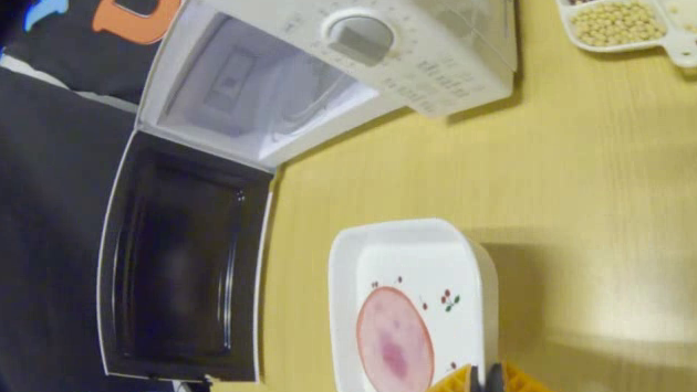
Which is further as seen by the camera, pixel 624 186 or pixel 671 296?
pixel 624 186

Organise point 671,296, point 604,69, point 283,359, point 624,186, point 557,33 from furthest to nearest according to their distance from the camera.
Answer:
1. point 283,359
2. point 557,33
3. point 604,69
4. point 624,186
5. point 671,296

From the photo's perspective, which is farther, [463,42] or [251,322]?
[251,322]

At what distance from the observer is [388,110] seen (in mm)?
335

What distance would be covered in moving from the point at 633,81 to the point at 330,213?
307mm

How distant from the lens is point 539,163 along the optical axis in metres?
0.198

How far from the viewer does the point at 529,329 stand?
175 mm

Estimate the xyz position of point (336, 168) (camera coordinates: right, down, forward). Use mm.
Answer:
(-14, -34, 386)

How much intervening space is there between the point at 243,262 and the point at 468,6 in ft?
1.434

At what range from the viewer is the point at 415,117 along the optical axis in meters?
0.311

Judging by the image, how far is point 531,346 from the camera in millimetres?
170

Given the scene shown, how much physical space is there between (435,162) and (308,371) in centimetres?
28.5

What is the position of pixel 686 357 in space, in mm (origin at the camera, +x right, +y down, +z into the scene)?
(158, 91, 95)

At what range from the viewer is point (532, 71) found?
0.746 feet

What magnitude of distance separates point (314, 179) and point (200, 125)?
0.202 m

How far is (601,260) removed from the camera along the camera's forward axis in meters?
0.150

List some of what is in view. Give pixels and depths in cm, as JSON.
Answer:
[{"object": "food slice", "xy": [395, 348], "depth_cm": 19.5}]

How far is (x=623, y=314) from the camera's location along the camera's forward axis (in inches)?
5.18
